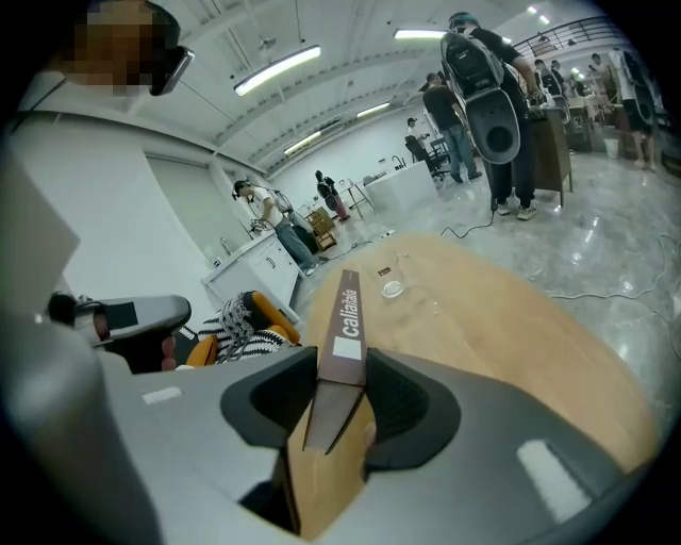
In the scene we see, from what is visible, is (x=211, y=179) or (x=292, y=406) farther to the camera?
(x=211, y=179)

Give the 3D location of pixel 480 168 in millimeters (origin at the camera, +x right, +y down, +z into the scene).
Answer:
(2378, -1779, 2028)

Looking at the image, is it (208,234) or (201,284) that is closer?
(201,284)

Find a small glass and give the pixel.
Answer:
(394, 284)

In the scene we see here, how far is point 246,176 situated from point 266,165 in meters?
1.256

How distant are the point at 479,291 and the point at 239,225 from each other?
317.3 cm

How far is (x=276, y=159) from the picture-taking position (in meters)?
4.088

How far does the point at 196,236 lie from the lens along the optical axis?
144.1cm

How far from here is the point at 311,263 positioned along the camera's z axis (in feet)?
7.228

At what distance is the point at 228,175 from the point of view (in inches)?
105.28

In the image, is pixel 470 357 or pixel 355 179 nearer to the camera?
pixel 470 357

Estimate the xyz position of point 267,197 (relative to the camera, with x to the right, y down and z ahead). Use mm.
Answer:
(-901, -865, 1711)

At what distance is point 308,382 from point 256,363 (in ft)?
0.126

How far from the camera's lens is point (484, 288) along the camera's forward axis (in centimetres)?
23.3

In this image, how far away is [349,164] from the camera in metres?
4.157

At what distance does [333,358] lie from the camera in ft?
0.334

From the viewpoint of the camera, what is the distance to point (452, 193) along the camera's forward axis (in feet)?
6.170

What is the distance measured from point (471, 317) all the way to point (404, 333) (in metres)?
0.114
